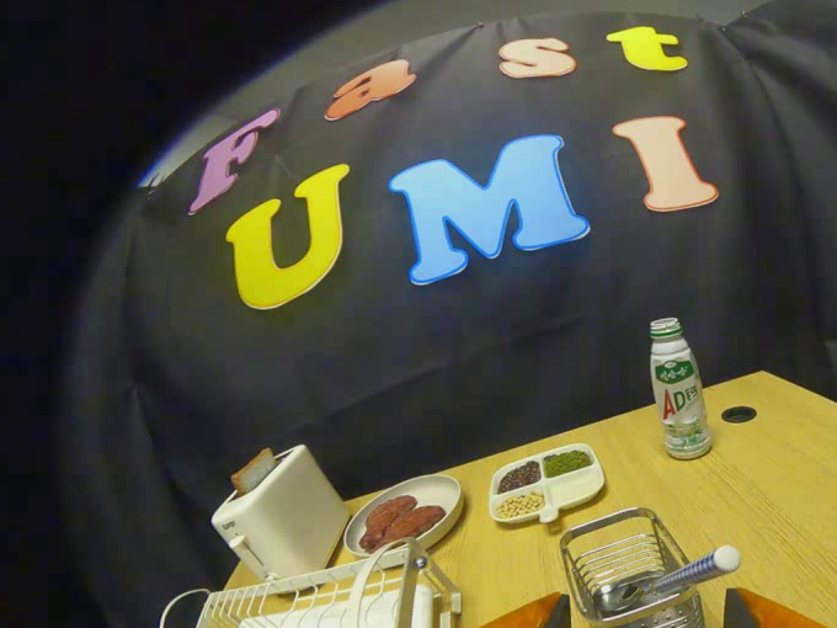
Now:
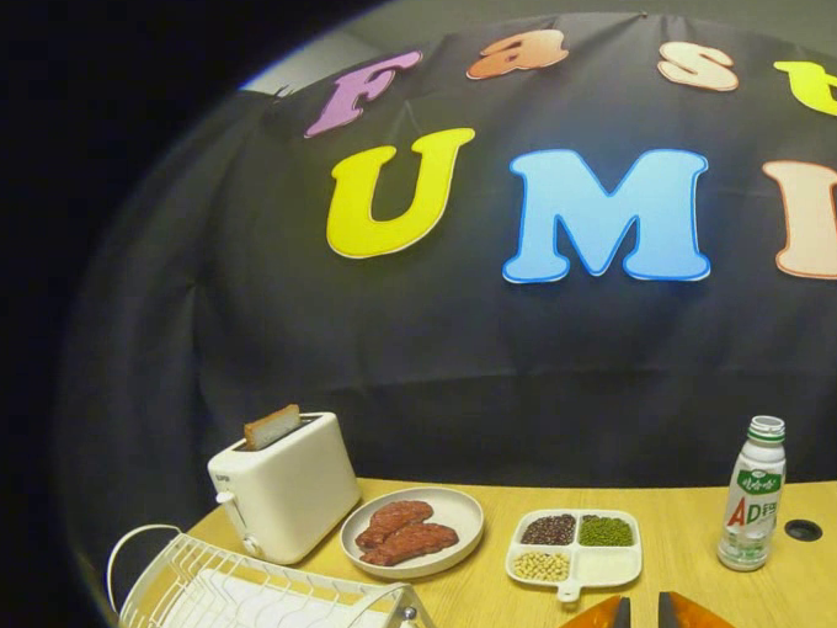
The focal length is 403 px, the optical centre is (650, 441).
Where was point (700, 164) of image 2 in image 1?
[557, 141]
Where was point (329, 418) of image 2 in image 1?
[300, 449]
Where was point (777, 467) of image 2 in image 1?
[684, 355]
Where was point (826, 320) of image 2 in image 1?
[705, 240]
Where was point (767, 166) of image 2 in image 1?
[617, 128]
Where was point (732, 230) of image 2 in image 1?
[600, 189]
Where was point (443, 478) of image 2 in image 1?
[415, 473]
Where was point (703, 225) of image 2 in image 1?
[573, 192]
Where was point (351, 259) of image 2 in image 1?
[270, 309]
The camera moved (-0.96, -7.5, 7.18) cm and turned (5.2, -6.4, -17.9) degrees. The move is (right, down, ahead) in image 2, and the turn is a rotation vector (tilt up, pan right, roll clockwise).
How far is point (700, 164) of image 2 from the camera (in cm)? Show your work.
In image 1: (557, 141)
Lens distortion: too large to triangulate
Depth ≈ 57.5 cm
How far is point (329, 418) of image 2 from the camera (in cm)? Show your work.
In image 1: (300, 449)
Lens distortion: too large to triangulate
Depth ≈ 46.3 cm
